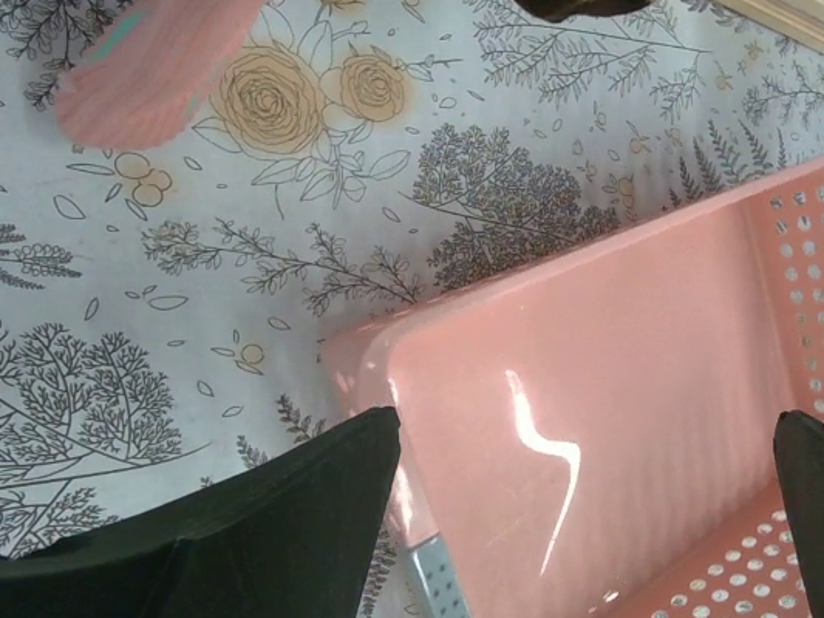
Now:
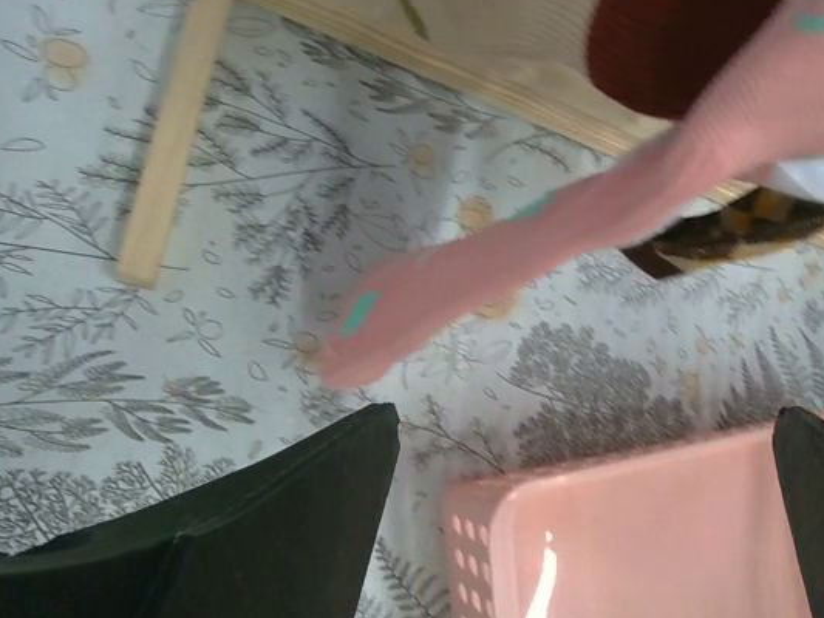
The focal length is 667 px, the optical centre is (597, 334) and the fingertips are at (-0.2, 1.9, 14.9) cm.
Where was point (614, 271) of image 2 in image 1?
[526, 56]
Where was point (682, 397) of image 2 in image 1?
[617, 206]
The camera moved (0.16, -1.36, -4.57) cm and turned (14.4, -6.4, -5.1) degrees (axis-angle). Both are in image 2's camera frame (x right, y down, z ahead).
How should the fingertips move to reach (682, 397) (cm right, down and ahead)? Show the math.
Same point in image 1: (617, 206)
Lens distortion: small
Without the rotation = (617, 206) rotated by (-14.4, 6.4, 5.1) degrees = (695, 380)
Disparity in y = 380 - 397 = -17 px
Pixels from centre = 380 - 334 = 46 px
Depth = (focal length · move down - pixels from centre · move ahead) / disparity = (667 · (-1.36) - 46 · (-4.57)) / (-17) = (-907.12 - (-210.22)) / (-17) = -696.9 / (-17) = 41.0 cm
Right of the camera = (x - centre x) · depth / focal length = (682 - 597) · 41.0 / 667 = 5.2 cm
Down from the camera = (y - centre y) · depth / focal length = (397 - 334) · 41.0 / 667 = 3.9 cm
Offset = (right, down, depth) - fingertips = (5.2, 3.9, 41.0) - (-0.2, 1.9, 14.9) = (5.4, 2.0, 26.1) cm
Would closing now pinch that exact spot? no
